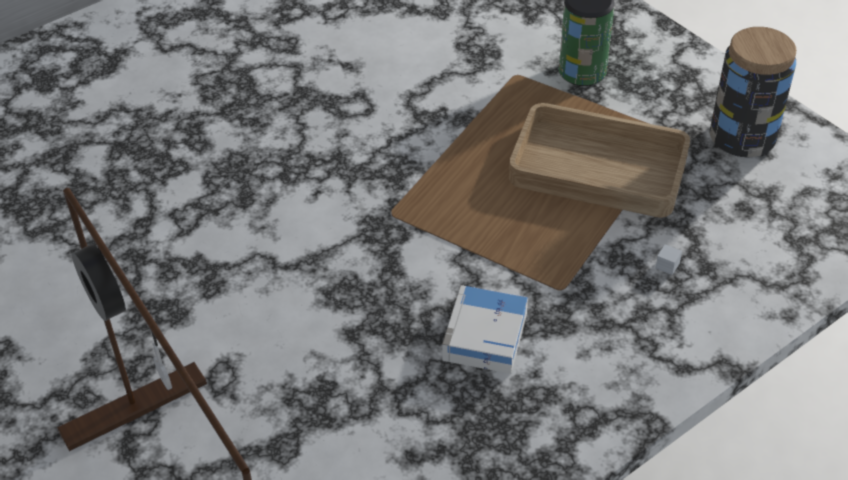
(1) The box at (485, 329) vs the point at (755, 392), which is nearer the lens?
Solution: The box at (485, 329)
(2) Estimate how far the point at (667, 252) lies from the can at (585, 40) in the physical scene.
Solution: 0.3m
(3) Depth of the block at (668, 259) from the viewer?
Solution: 1.5m
(4) Which one is farther, camera-wise: the point at (800, 92) or the can at (585, 40)?
Solution: The point at (800, 92)
(5) Work out how far the point at (122, 261) is from the camera's viewpoint.
Solution: 1.5m
(6) the point at (667, 252) further than 2m from cam
Solution: No
